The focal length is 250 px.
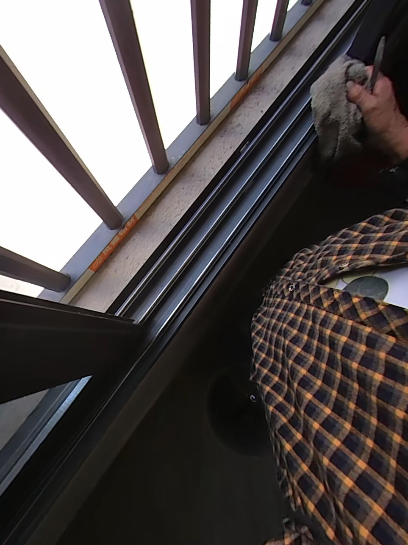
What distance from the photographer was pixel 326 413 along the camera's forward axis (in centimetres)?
22.3

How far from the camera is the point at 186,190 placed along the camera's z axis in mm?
462

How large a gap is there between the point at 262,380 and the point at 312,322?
99 millimetres

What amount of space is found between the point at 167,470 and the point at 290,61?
148.4cm

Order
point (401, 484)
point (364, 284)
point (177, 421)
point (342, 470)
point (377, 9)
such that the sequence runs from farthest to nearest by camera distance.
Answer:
point (177, 421), point (377, 9), point (364, 284), point (342, 470), point (401, 484)

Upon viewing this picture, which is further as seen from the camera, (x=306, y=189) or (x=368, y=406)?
(x=306, y=189)

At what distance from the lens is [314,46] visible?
554 mm

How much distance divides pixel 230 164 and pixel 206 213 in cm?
10.1

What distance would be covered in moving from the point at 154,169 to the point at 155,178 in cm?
1.4

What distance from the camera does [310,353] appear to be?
265mm

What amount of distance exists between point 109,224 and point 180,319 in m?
0.185

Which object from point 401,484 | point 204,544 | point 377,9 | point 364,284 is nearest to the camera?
point 401,484

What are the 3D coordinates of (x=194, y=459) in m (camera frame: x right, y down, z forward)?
(-0.047, 0.823, 1.156)

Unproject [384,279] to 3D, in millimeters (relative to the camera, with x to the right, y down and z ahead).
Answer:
(161, 5, 232)

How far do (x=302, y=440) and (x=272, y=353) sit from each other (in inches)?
3.94

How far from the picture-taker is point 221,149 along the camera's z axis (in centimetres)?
48.3

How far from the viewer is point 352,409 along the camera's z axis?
207mm

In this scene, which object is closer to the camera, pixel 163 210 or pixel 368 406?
pixel 368 406

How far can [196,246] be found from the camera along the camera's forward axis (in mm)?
414

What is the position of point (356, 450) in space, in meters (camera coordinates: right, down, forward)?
(0.112, 0.130, 0.195)

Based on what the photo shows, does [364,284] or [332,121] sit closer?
[364,284]

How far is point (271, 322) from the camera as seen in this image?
353 millimetres

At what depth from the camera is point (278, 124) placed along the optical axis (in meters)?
0.463
